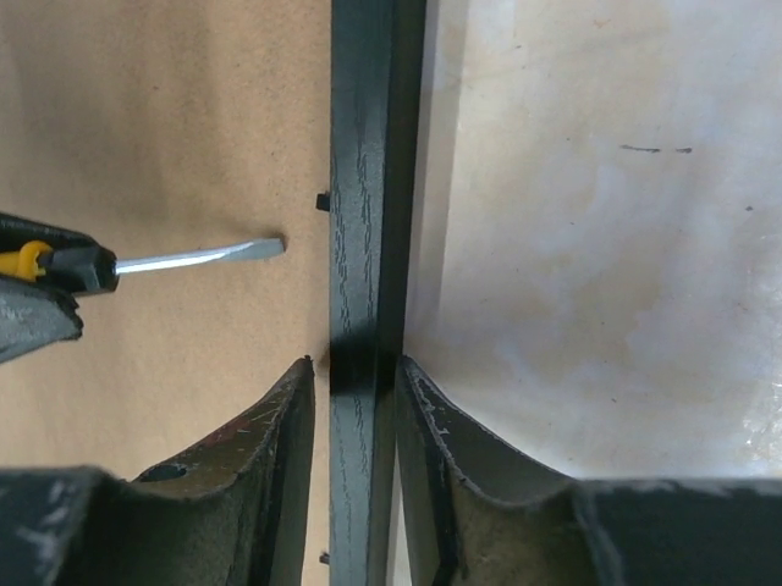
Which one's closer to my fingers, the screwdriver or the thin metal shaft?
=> thin metal shaft
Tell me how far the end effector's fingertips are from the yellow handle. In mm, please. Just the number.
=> 94
